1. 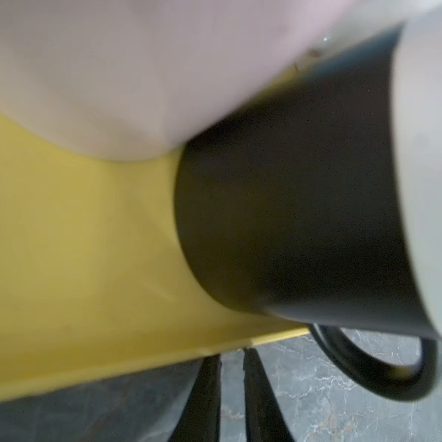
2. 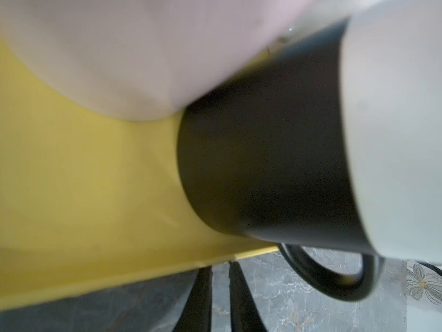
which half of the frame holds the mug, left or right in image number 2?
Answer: right
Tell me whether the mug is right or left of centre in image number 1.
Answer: right
